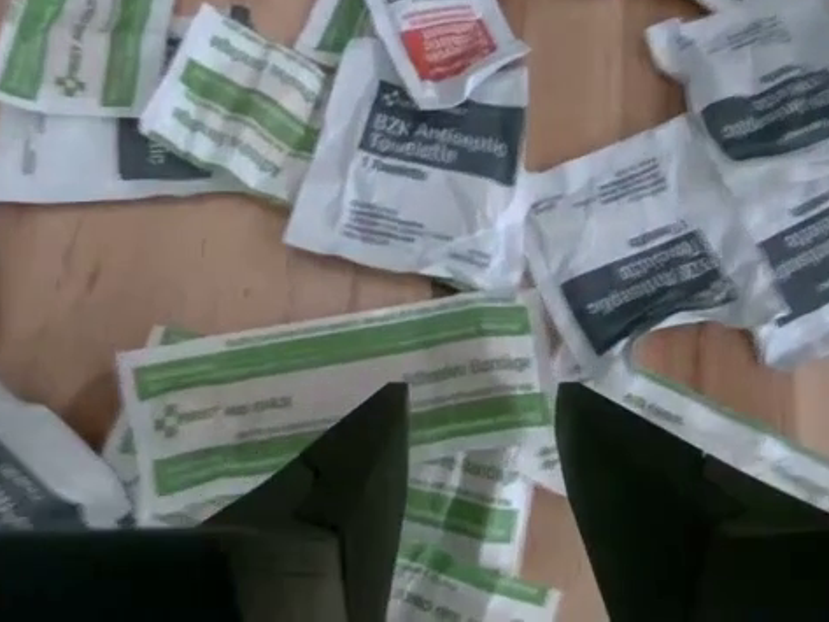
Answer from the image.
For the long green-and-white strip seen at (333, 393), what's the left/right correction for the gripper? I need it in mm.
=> left: 32 mm
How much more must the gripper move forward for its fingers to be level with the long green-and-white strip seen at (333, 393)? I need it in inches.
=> about 0.3 in
